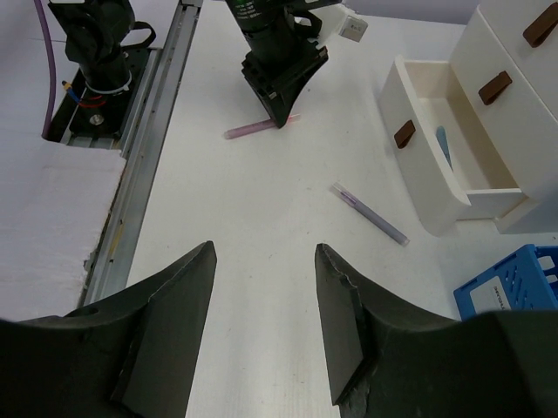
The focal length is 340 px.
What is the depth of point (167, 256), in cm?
38.8
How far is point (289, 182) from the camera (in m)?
0.458
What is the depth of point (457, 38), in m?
0.677
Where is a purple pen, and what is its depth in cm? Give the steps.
Location: (345, 195)
Opposite edges: (333, 186), (407, 244)
Size in the image = √((407 − 333)² + (244 − 186)²) = 94 px
True size ≈ 11.9 cm
Depth = focal length × true size ÷ size in the image = 340 × 11.9 ÷ 94 = 43.0 cm
